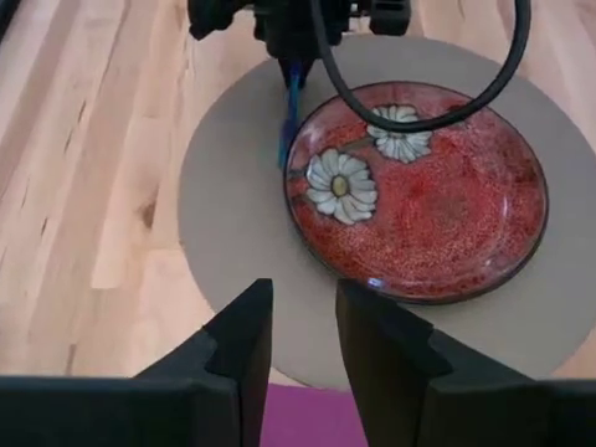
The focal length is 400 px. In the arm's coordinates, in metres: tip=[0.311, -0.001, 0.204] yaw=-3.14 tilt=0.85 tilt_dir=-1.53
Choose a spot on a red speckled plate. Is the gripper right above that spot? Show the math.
Red speckled plate: at (419, 206)
Going straight down, the gripper lands at: (300, 389)
Error right in the picture ≈ 0.104 m
Error up in the picture ≈ 0.143 m
Picture right, in the arm's axes = (cos(yaw), sin(yaw)) = (cos(-3.14), sin(-3.14)) = (-1.000, -0.002)
Picture up, in the arm's axes = (-sin(yaw), cos(yaw)) = (0.002, -1.000)
Move = error right · picture right + error up · picture up = 0.104 · (-1.000, -0.002) + 0.143 · (0.002, -1.000) = (-0.104, -0.143) m
Goal = tip + move = (0.311, -0.001) + (-0.104, -0.143) = (0.207, -0.144) m
Distance to move = √((-0.104)² + (-0.143)²) = 0.177 m
Lined up (within 0.02 m)? 0.177 ≥ 0.02, so no
